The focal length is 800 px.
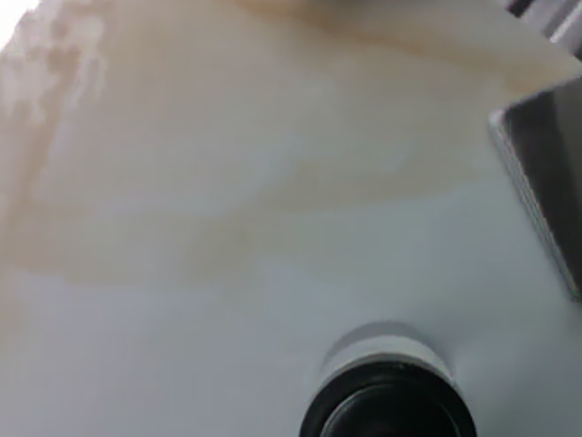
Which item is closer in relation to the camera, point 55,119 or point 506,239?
point 506,239

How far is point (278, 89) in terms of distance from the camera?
396mm

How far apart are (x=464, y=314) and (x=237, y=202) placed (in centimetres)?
12.4

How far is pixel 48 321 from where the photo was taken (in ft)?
1.338

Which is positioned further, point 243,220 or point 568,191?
point 243,220

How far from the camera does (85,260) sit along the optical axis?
40.6 cm

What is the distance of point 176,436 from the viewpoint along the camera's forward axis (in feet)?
1.316

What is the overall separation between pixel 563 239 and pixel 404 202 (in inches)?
3.11

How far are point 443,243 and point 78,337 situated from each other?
18.3cm

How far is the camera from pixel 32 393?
1.341ft

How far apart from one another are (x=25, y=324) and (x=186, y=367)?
0.080 metres

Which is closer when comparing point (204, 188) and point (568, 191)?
point (568, 191)

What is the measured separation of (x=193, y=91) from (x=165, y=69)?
0.055 feet

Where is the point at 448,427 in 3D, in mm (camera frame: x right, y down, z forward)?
(49, 66, 245)

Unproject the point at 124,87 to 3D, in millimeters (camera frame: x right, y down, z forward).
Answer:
(-79, -63, 404)

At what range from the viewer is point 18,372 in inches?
16.12

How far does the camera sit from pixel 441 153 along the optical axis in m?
0.387

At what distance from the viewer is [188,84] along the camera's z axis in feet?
1.315

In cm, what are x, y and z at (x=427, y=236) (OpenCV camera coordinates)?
(6.7, 0.9, 38.7)

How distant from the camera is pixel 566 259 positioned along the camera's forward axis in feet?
1.203

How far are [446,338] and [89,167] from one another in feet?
0.633
